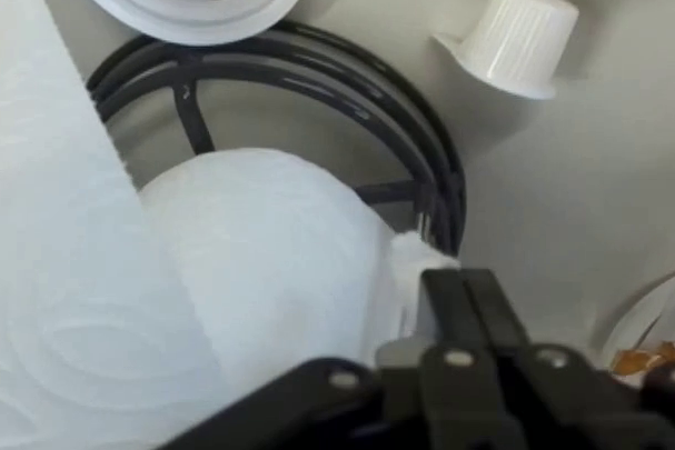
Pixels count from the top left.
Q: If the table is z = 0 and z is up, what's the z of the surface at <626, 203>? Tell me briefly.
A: The surface at <626, 203> is 0.000 metres above the table.
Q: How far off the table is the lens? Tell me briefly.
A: The camera is 0.269 metres above the table.
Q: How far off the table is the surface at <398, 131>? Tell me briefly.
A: Relative to the table, the height of the surface at <398, 131> is 0.018 metres.
